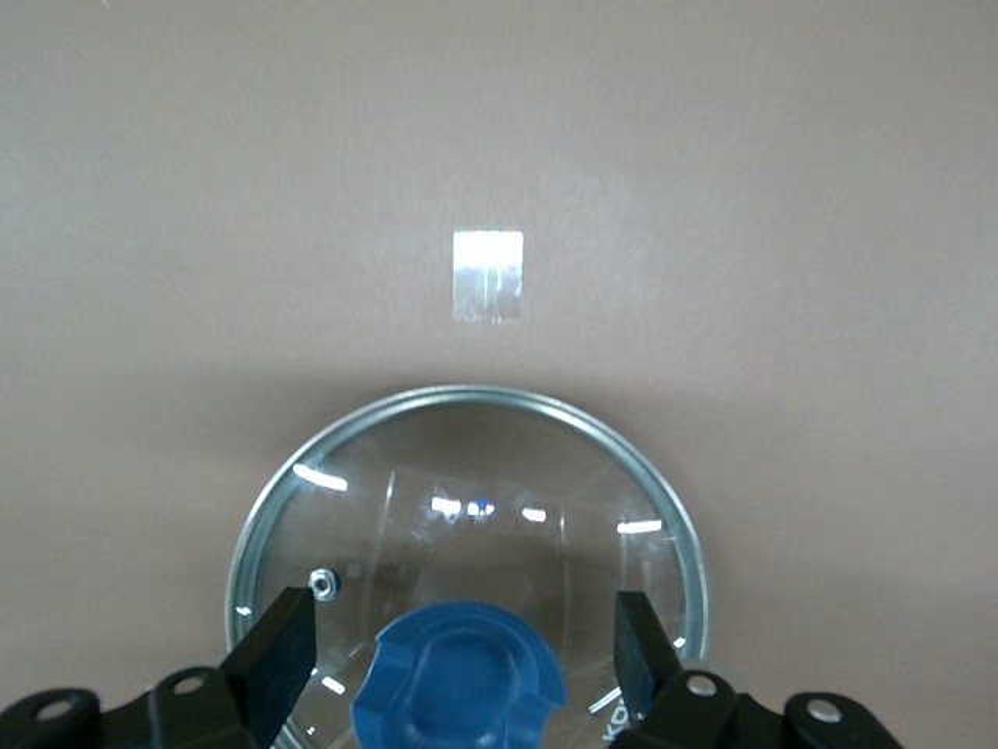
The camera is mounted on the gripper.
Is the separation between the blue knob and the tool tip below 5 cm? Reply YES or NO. YES
